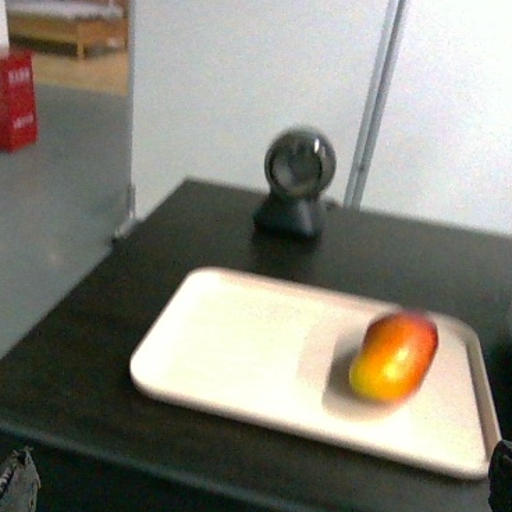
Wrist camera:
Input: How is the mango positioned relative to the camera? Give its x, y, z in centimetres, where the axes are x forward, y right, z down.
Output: (45.0, 14.8, 1.4)
